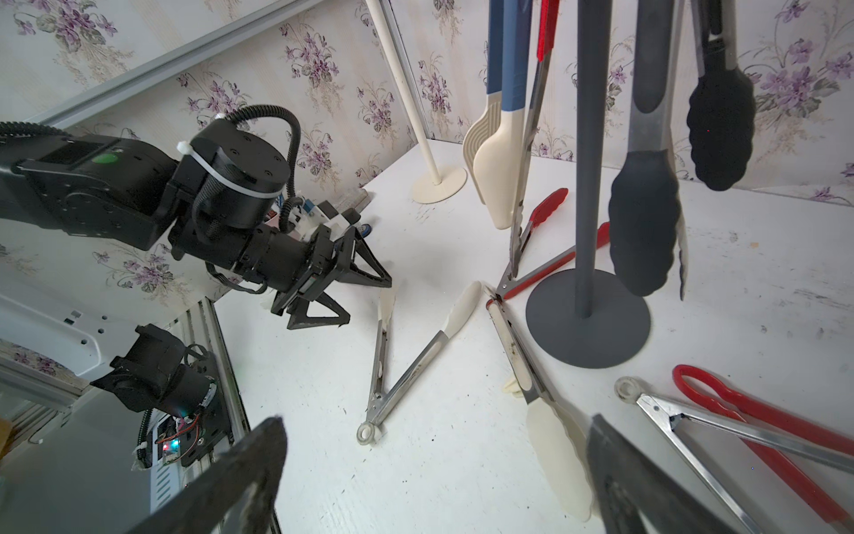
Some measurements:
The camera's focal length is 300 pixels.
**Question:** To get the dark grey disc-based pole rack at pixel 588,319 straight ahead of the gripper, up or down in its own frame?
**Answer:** down

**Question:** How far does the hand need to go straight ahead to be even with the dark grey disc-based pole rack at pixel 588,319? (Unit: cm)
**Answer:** 24.6

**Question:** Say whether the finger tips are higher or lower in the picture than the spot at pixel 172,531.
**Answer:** higher

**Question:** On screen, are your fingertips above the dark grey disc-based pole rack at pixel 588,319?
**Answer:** no

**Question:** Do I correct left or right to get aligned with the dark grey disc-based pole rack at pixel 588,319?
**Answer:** right

